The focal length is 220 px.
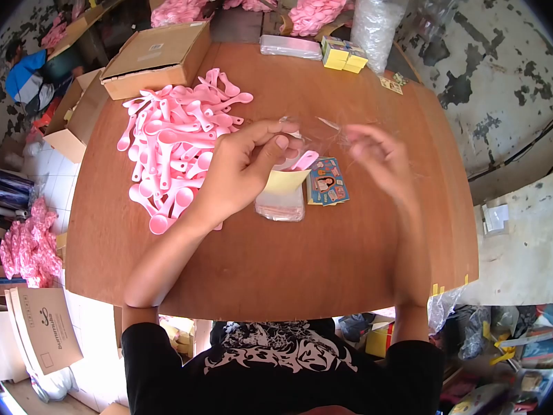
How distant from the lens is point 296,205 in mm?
398

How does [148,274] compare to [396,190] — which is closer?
[148,274]

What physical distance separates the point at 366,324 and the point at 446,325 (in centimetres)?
53.7

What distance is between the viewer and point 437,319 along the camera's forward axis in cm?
49.5

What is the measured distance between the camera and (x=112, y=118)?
1.380 ft

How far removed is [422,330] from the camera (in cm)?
27.5

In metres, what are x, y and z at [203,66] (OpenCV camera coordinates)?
(-0.209, -0.409, 0.498)

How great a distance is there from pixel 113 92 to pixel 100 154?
7.74 inches

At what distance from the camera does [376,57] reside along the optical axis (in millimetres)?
543

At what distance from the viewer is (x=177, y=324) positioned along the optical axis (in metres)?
0.781

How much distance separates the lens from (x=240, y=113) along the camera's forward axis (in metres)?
0.459

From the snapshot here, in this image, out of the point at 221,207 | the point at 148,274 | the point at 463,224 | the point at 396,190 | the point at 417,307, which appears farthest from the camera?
the point at 463,224

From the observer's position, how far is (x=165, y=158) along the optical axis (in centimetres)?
34.7

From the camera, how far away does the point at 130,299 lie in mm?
246

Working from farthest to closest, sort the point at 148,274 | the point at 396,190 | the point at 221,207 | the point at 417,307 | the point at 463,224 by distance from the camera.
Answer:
1. the point at 463,224
2. the point at 417,307
3. the point at 396,190
4. the point at 148,274
5. the point at 221,207

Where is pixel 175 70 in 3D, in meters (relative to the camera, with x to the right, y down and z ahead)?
(-0.230, -0.317, 0.378)

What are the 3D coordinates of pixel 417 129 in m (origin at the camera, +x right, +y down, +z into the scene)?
(0.458, -0.256, 0.553)

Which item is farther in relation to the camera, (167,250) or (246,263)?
(246,263)

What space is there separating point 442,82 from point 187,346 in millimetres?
2301

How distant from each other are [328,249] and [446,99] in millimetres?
1525

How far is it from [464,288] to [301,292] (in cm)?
60.8

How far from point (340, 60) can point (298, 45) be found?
0.677 ft
